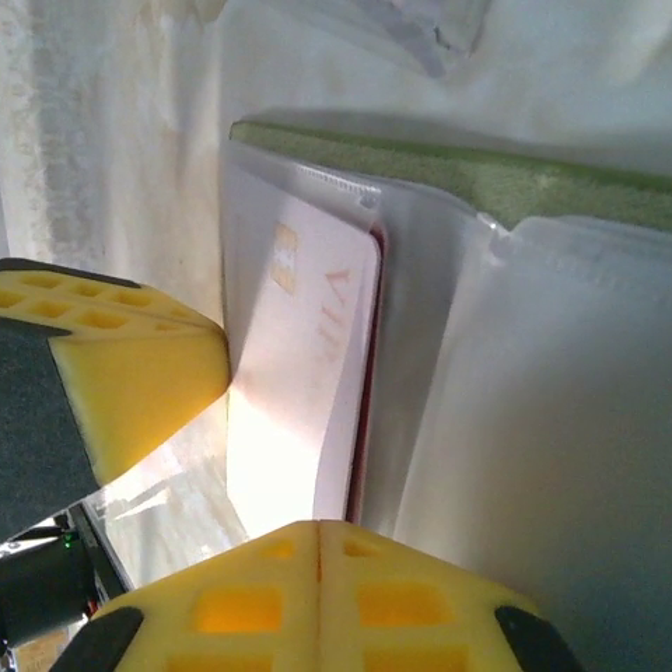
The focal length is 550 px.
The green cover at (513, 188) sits 65 mm from the gripper's fingertips.
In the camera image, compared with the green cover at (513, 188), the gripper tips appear lower.
